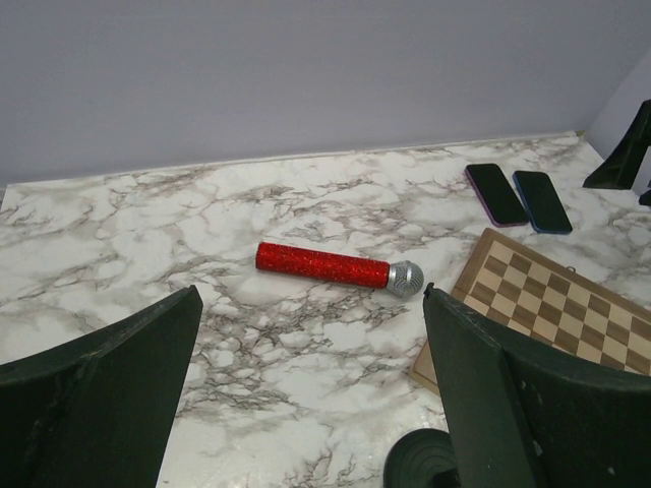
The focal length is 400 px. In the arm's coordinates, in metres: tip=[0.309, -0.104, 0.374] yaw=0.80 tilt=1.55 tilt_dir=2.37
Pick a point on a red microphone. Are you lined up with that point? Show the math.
Red microphone: at (403, 279)
Spot straight below the gripper: (280, 471)
Offset right in the picture ≈ 0.147 m
Offset up in the picture ≈ 0.225 m
Picture right, in the arm's axes = (cos(yaw), sin(yaw)) = (cos(0.80), sin(0.80)) = (0.697, 0.717)
Picture up, in the arm's axes = (-sin(yaw), cos(yaw)) = (-0.717, 0.697)
Move = offset right × picture right + offset up × picture up = 0.147 × (0.697, 0.717) + 0.225 × (-0.717, 0.697) = (-0.059, 0.262) m
New position = tip + move = (0.309, -0.104) + (-0.059, 0.262) = (0.250, 0.158) m
Distance to move = √((-0.059)² + 0.262²) = 0.269 m
Lined up (within 0.02 m)? 0.269 ≥ 0.02, so no
